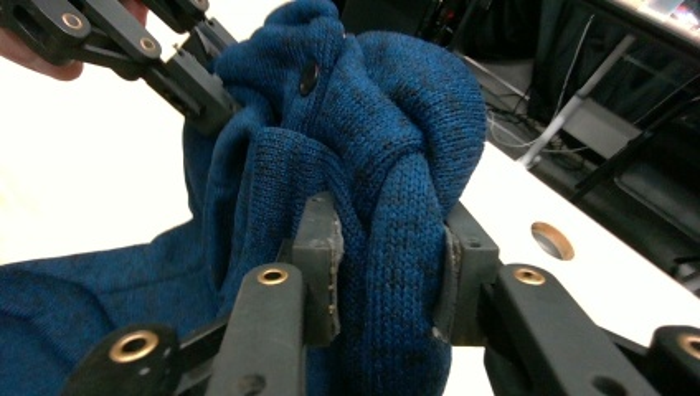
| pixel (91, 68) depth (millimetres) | 346 |
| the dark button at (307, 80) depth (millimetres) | 113 |
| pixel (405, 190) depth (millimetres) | 81 |
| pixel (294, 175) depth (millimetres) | 103 |
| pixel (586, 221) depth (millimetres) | 419 |
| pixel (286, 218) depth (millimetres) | 106 |
